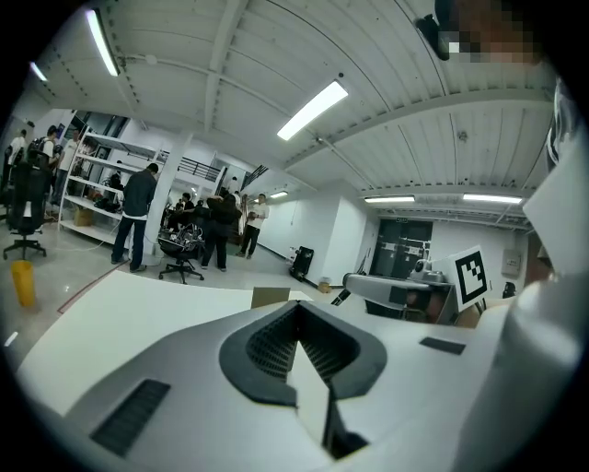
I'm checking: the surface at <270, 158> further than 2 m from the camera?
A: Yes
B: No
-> A
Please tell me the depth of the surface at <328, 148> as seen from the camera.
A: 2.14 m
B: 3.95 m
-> A
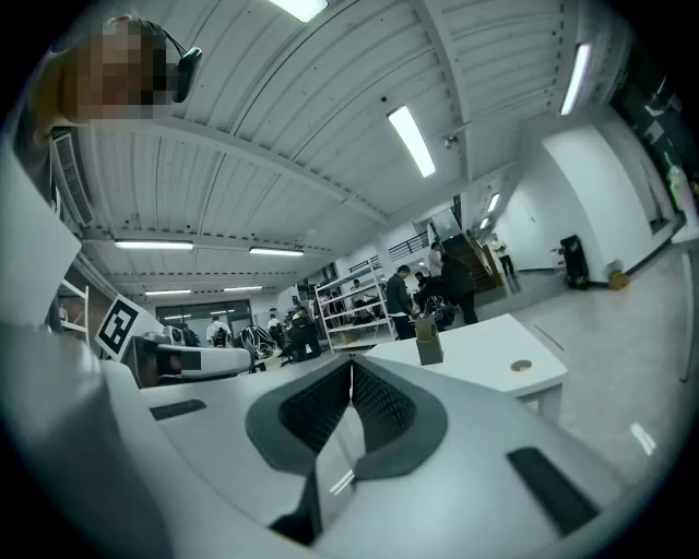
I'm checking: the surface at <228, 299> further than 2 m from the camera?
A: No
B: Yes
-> B
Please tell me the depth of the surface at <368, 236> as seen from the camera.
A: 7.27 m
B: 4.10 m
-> B
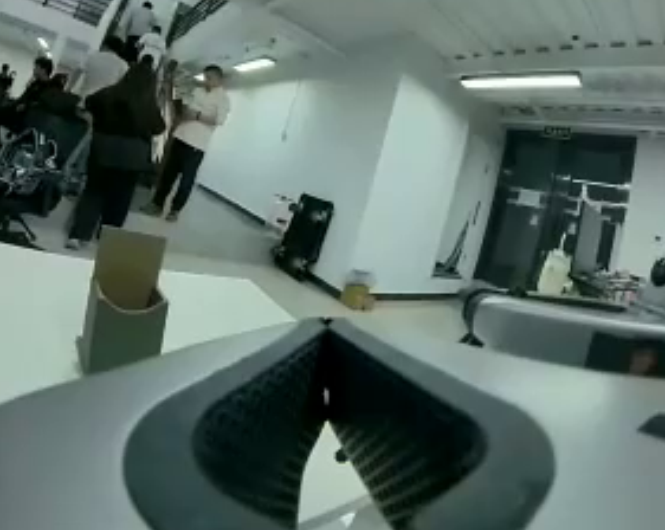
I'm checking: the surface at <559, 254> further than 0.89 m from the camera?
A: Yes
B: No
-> A
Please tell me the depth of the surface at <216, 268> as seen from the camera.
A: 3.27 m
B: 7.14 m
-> A
